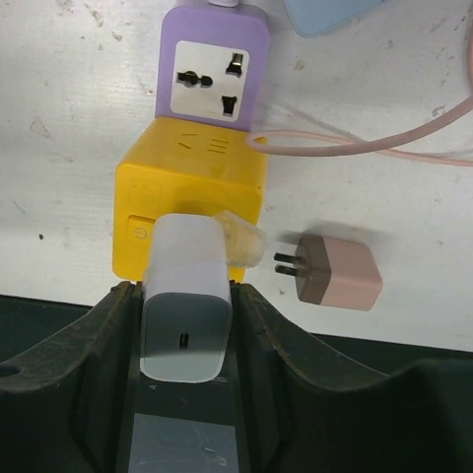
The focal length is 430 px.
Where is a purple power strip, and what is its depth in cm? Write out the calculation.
Position in the image: (206, 24)
Opposite edges: (160, 58), (265, 70)
Size in pixels = sqrt((265 - 160)^2 + (70 - 58)^2) = 106 px
Actual size ≈ 4.9 cm
Distance from the camera = focal length * actual size / size in pixels = 430 * 4.9 / 106 = 19.9 cm
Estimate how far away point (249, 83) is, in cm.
19.9
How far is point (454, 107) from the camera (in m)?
0.21
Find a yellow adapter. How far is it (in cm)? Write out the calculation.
Position in the image: (191, 171)
Opposite edges: (114, 197), (261, 204)
Size in pixels = sqrt((261 - 114)^2 + (204 - 197)^2) = 147 px
Actual size ≈ 5.8 cm
Distance from the camera = focal length * actual size / size in pixels = 430 * 5.8 / 147 = 17.0 cm
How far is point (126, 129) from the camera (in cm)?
25.3
